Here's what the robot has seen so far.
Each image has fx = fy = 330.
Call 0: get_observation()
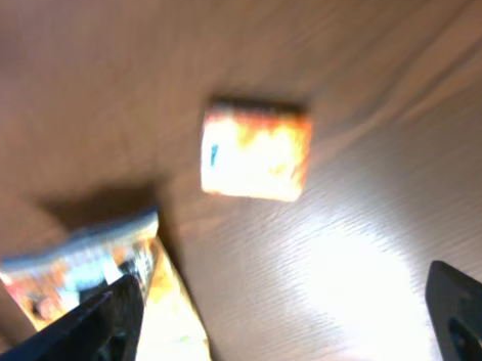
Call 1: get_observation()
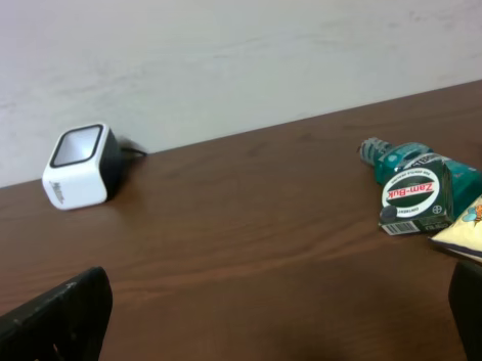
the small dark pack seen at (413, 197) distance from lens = 311 mm
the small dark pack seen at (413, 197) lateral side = Right
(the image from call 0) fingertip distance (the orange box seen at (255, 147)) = 141 mm
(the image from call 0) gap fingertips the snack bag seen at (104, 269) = 190 mm
